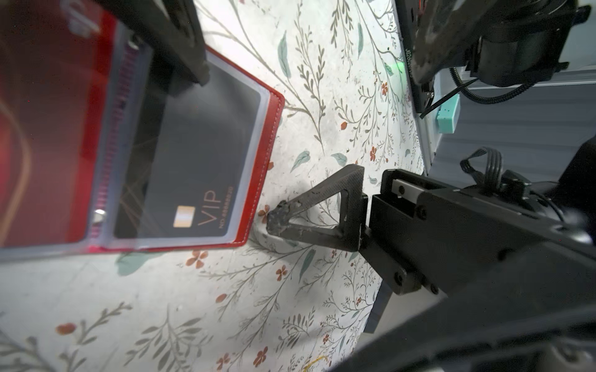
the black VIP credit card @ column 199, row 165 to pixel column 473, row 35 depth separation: 0.04 m
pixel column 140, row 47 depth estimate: 0.08 m
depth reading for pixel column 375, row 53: 0.23 m
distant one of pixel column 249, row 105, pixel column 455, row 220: pixel column 249, row 105
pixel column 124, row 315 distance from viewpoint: 0.11 m
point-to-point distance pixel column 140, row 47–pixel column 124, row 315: 0.12 m
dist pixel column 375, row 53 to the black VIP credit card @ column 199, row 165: 0.22 m
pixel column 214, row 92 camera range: 0.10 m
